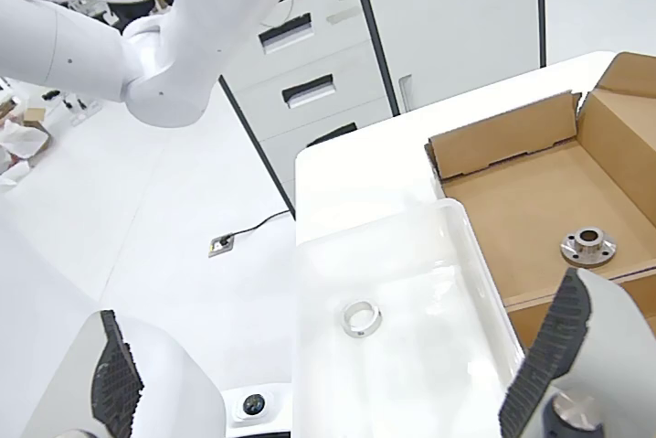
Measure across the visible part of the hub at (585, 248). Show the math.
Physical span ≈ 5.8 cm
Endpoints: (562, 255), (613, 241)
Span in the image = √((613 - 562)² + (255 - 241)²) = 53 px
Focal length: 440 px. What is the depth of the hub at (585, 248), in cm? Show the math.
Distance = focal length · physical span / span in the image = 440 · 5.8 / 53 = 48.2 cm
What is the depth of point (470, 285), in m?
0.488
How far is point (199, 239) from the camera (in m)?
2.173
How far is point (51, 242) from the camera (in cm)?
281.4
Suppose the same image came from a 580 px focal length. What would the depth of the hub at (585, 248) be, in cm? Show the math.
Distance = focal length · physical span / span in the image = 580 · 5.8 / 53 = 63.5 cm
